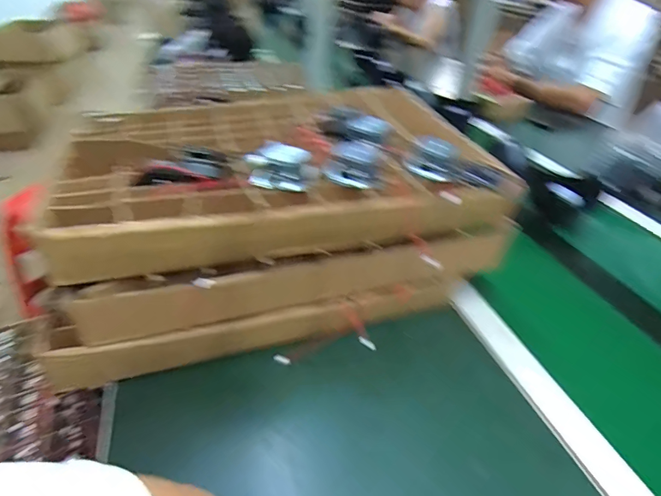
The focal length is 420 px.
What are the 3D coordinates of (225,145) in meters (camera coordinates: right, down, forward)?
(-0.121, -0.118, 0.477)

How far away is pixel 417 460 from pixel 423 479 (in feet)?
0.071

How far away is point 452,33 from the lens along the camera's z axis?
2.070m

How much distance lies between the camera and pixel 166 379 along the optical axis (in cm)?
41.9

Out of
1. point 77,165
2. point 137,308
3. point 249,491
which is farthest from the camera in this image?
point 249,491

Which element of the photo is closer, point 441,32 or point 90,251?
point 90,251

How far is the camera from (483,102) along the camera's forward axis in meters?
1.131

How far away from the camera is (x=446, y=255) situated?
1.545ft

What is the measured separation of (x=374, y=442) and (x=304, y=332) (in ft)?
0.557

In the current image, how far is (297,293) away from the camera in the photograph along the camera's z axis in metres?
0.464

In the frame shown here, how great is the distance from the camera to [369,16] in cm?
219.4

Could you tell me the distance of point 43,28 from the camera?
1998mm

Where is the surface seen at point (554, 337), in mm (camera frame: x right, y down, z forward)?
(276, 110, 513)

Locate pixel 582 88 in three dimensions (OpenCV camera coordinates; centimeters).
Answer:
(76.4, -48.3, 126.0)

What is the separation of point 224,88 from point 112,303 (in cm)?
78.7

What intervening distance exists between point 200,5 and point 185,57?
1.085ft

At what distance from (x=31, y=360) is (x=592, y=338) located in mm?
771

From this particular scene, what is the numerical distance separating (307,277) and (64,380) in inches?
9.77

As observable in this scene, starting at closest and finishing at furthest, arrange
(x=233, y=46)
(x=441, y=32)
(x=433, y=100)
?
1. (x=433, y=100)
2. (x=233, y=46)
3. (x=441, y=32)

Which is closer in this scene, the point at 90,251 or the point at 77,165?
the point at 90,251

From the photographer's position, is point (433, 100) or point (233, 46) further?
point (233, 46)

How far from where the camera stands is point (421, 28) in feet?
6.866

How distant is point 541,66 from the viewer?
4.972 feet
